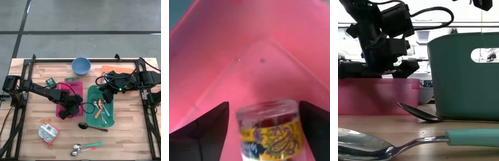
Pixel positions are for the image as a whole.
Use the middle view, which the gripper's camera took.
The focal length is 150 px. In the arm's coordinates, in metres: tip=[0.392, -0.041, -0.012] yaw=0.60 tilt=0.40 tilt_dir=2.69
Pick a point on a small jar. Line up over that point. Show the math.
Small jar: at (270, 129)
Going straight down, the gripper lands at: (264, 107)
Error right in the image: about 0.006 m
Error up in the image: about -0.009 m
Image right, in the arm's axes = (cos(yaw), sin(yaw)) = (cos(0.60), sin(0.60)) = (0.825, 0.565)
Image up, in the arm's axes = (-sin(yaw), cos(yaw)) = (-0.565, 0.825)
Move = error right * image right + error up * image up = 0.006 * (0.825, 0.565) + (-0.009) * (-0.565, 0.825) = (0.010, -0.004) m
Target = tip + move = (0.392, -0.041) + (0.010, -0.004) = (0.402, -0.045) m
Distance to move = sqrt(0.010^2 + (-0.004)^2) = 0.011 m
Already lined up (within 0.02 m)? 0.011 < 0.02, so yes
